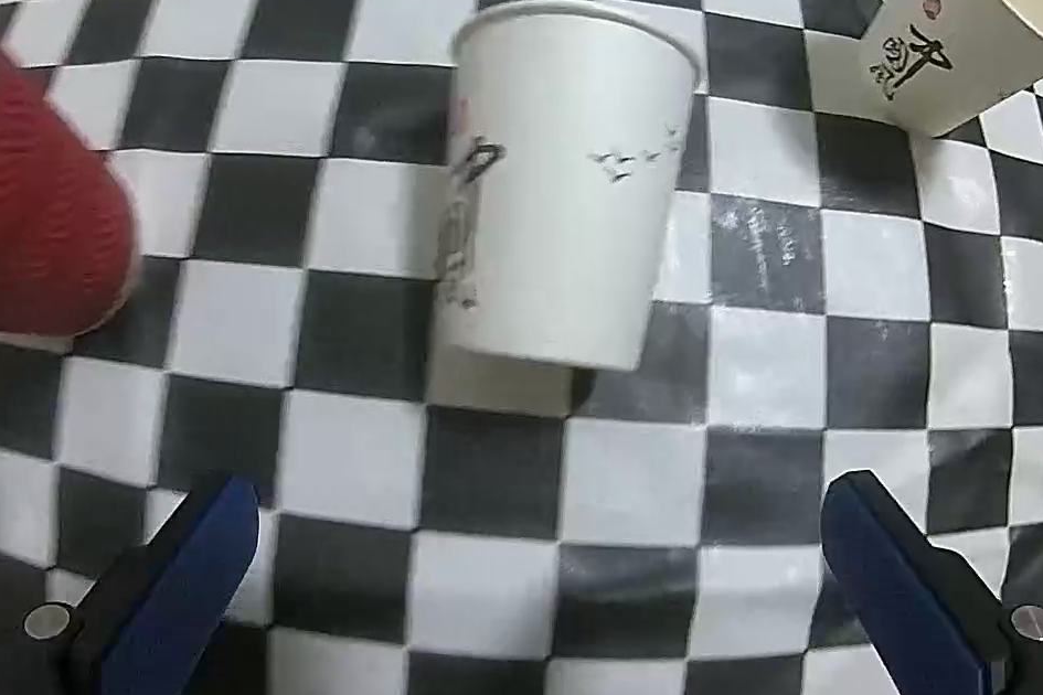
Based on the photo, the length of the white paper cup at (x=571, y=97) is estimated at 0.090 m.
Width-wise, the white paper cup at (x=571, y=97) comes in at 0.059 m.
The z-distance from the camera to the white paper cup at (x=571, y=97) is 0.163 m.
